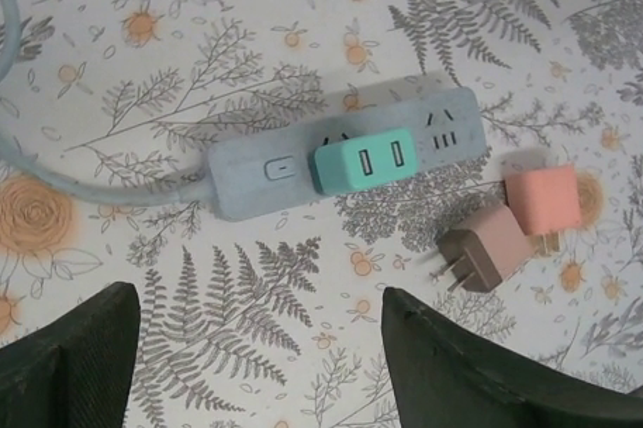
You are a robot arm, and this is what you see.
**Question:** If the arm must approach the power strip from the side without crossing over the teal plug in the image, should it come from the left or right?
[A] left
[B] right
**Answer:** A

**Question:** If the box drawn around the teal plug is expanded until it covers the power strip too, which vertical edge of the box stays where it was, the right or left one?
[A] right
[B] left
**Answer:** A

